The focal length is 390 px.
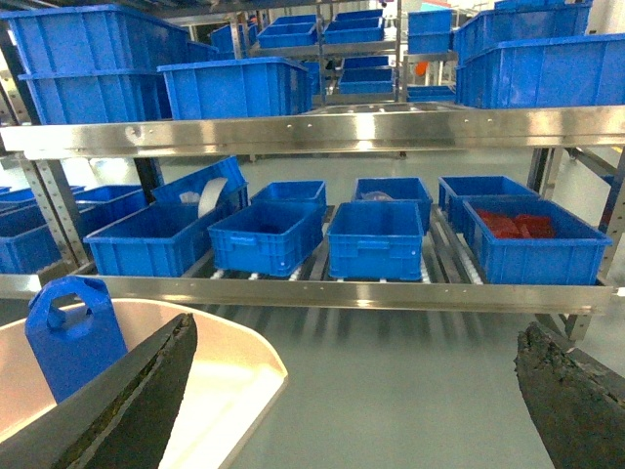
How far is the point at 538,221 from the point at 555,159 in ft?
1.40

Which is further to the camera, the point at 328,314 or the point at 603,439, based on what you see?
the point at 328,314

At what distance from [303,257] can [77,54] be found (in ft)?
3.15

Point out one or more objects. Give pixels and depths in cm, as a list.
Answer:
- tray (226, 382): 27.1 cm
- stainless-steel rack (342, 294): 131.4 cm

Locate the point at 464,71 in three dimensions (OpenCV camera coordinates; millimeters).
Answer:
(520, -611, 1387)

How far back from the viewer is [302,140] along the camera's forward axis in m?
1.08

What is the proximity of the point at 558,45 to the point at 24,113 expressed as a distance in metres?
1.60

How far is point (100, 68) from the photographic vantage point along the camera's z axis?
1114 millimetres

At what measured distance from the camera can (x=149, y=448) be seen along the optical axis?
8.0cm

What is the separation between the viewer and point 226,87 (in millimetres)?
1065

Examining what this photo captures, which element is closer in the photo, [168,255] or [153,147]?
[153,147]

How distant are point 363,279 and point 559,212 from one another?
2.601ft

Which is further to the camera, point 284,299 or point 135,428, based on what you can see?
point 284,299

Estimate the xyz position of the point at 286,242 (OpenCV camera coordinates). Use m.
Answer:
(-0.113, 0.001, 1.361)

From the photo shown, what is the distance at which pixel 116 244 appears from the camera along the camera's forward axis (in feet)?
4.55

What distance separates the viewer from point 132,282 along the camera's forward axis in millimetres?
1423

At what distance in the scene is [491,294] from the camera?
1.25 meters

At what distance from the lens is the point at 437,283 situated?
125.0 centimetres
